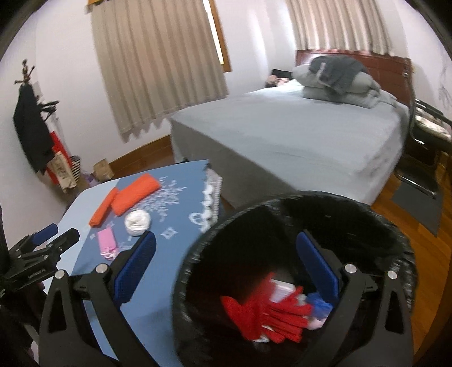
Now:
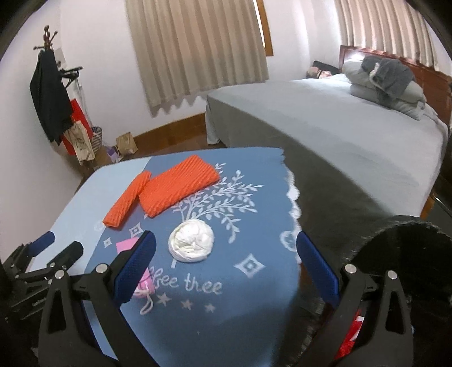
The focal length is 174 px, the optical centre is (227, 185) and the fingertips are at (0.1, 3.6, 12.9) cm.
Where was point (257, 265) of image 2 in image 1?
[172, 232]
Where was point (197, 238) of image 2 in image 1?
[139, 218]
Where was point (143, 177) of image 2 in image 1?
[113, 192]
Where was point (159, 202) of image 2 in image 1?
[123, 206]
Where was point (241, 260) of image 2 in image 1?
[164, 230]
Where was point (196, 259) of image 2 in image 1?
[140, 232]
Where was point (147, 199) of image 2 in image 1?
[116, 205]
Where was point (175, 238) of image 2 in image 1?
[127, 220]
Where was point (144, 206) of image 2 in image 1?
[114, 210]
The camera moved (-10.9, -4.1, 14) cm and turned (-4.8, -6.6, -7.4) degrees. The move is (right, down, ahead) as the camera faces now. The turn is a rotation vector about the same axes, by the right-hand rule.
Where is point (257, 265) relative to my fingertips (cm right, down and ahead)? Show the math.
In image 1: (172, 232)
Lens distortion: too large to triangulate
Depth by eye ≈ 18.2 cm
Right of the camera ≈ 3.5 cm
Down from the camera ≈ 9.3 cm
Offset = (right, down, depth) - fingertips = (3.5, 9.3, 18.2) - (0.1, 3.6, 12.9) = (3.4, 5.7, 5.3) cm
Is that point where the fingertips would close? no
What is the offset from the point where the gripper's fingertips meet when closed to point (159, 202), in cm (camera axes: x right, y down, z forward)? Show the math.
In image 1: (123, 206)
Lens distortion: noticeable, but triangulation still works here
With the camera's turn undone = (123, 206) rotated by (4.8, 6.6, 7.4) degrees = (148, 179)
Parallax in y = 179 - 202 = -23 px
Pixels from centre = 179 - 185 = -6 px
Depth = (focal length * move down - pixels from centre * move ahead) / parallax = (174 * (-4.1) - (-6) * 14) / (-23) = (-713.4 - (-84)) / (-23) = -629.4 / (-23) = 27.4 cm
Right of the camera ≈ -11.3 cm
Down from the camera ≈ 3.0 cm
Offset = (right, down, depth) - fingertips = (-11.3, 3.0, 27.4) - (0.1, 3.6, 12.9) = (-11.4, -0.6, 14.5) cm
Is that point where the fingertips would close? no
